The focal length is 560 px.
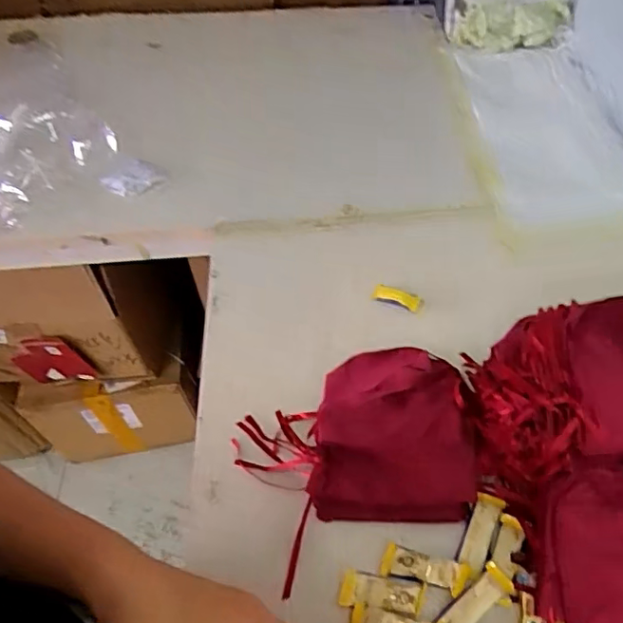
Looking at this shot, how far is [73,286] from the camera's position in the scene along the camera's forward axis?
41.90 inches

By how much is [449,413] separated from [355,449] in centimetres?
11.4

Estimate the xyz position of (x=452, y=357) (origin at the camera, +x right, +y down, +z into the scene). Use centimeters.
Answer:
(17.6, 5.7, 67.1)

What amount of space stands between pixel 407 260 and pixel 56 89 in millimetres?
579

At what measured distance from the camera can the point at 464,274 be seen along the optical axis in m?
0.691

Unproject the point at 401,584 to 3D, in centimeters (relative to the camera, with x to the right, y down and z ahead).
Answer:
(8.5, 25.6, 49.9)

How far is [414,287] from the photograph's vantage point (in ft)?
2.388

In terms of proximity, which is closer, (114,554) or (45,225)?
(114,554)

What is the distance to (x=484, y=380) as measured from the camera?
1.946ft

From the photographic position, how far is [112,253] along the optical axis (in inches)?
35.20

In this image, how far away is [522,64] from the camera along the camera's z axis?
1.074 metres

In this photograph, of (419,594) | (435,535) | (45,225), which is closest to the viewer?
(419,594)

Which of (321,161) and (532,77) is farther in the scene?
(321,161)

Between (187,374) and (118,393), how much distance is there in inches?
5.62

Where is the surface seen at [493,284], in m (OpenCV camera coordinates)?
(0.227, -0.033, 0.671)

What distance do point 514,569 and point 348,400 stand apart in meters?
0.238

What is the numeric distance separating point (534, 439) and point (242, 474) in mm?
305

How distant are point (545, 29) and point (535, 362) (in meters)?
0.858

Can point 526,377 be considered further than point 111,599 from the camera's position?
Yes

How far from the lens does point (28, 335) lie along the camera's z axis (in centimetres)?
114.0

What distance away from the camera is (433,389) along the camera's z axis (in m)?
0.606

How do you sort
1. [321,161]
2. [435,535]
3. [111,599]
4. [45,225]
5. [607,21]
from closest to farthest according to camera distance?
[111,599] → [435,535] → [45,225] → [607,21] → [321,161]

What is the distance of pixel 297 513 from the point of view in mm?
566
